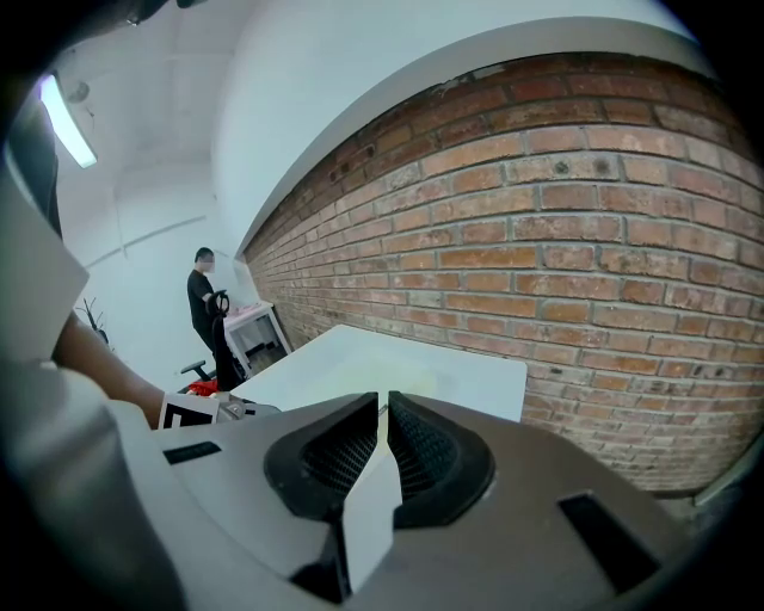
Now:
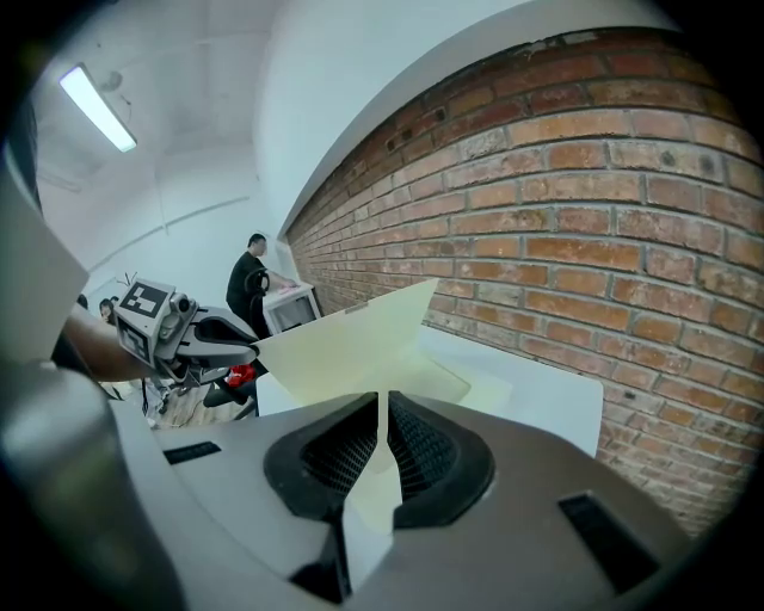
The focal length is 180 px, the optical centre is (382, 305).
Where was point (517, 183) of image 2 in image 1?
[429, 208]
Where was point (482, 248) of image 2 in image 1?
[408, 263]
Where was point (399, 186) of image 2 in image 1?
[341, 213]
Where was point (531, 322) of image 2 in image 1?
[454, 319]
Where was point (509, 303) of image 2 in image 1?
[434, 305]
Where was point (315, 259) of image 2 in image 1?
[273, 278]
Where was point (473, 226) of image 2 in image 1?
[399, 245]
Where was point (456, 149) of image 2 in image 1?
[383, 182]
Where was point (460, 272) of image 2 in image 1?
[393, 284]
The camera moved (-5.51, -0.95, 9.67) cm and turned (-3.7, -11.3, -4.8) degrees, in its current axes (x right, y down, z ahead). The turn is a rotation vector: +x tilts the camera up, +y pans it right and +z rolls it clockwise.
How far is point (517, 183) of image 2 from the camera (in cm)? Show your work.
Match in image 1: (429, 208)
Lens distortion: too large to triangulate
Estimated depth ≈ 27.6 cm
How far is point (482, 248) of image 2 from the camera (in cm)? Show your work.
Match in image 1: (408, 263)
Lens distortion: too large to triangulate
Estimated depth ≈ 40.1 cm
